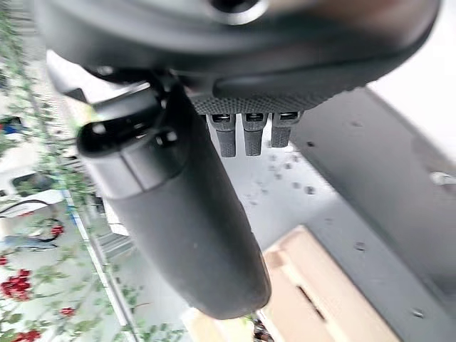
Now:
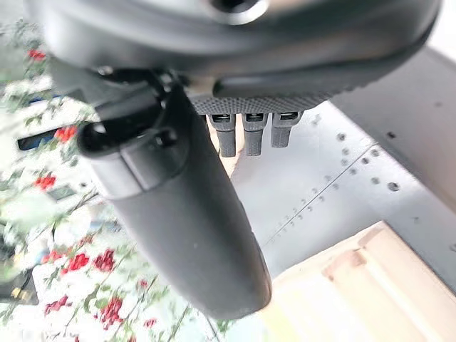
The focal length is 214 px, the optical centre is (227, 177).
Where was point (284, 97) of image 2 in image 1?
on the gripper
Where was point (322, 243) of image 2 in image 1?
hidden
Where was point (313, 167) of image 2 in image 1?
[244, 173]
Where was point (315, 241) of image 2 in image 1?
hidden
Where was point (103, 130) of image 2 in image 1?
on the gripper
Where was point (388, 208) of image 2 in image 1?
[307, 210]
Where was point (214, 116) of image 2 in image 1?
on the gripper
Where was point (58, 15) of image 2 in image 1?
on the gripper
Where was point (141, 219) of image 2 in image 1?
on the gripper
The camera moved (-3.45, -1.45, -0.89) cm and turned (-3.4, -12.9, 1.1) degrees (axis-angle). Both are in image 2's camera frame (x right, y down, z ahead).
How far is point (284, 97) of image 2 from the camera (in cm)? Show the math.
Same point in image 1: it moves with the camera, so can't triangulate
Depth by eye ≈ 6.8 cm
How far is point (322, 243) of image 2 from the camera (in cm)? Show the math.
Same point in image 1: hidden, so can't triangulate
Depth by eye ≈ 42.4 cm
